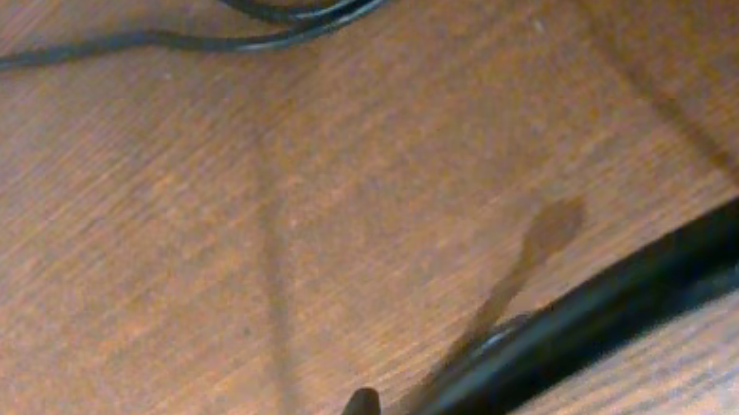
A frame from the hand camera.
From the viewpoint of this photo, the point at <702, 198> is 20 centimeters away.
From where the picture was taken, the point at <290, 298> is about 25 centimeters away.
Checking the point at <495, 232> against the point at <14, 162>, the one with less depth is the point at <495, 232>.
